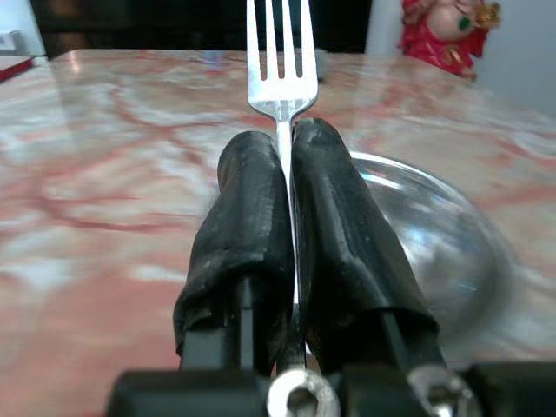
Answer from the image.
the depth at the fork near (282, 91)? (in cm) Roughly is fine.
12

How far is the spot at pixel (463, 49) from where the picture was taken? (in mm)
1083

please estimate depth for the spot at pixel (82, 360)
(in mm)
171

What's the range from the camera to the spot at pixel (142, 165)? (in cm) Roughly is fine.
35

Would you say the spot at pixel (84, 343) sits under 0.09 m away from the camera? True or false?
False.

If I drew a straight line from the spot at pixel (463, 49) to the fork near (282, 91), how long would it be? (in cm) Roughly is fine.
121

